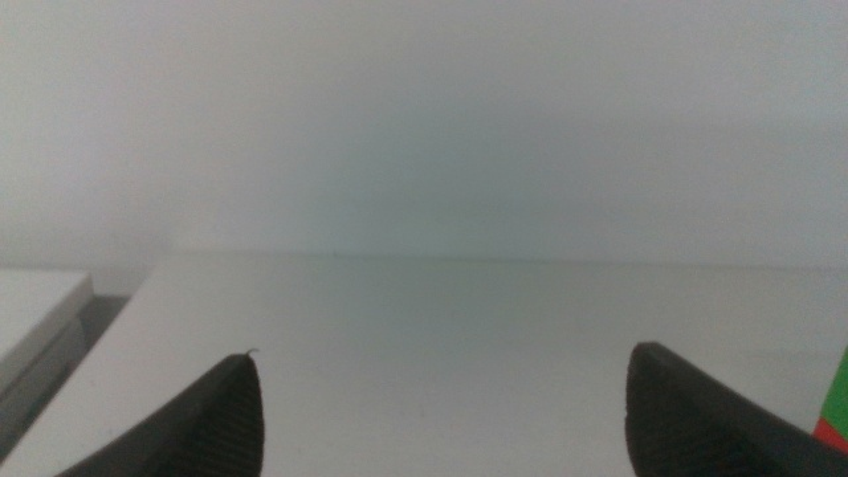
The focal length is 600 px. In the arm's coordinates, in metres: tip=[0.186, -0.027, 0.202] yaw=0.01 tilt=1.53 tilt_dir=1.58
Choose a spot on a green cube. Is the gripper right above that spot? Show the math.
Green cube: at (840, 384)
Spot straight below the gripper: below the picture
Error right in the picture ≈ 0.241 m
Error up in the picture ≈ 0.178 m
Picture right, in the arm's axes = (cos(yaw), sin(yaw)) = (cos(0.01), sin(0.01)) = (1.000, 0.010)
Picture up, in the arm's axes = (-sin(yaw), cos(yaw)) = (-0.010, 1.000)
Move = error right × picture right + error up × picture up = 0.241 × (1.000, 0.010) + 0.178 × (-0.010, 1.000) = (0.239, 0.180) m
Goal = tip + move = (0.186, -0.027) + (0.239, 0.180) = (0.425, 0.153) m
Distance to move = √(0.239² + 0.180²) = 0.299 m
Lined up (within 0.02 m)? 0.299 ≥ 0.02, so no
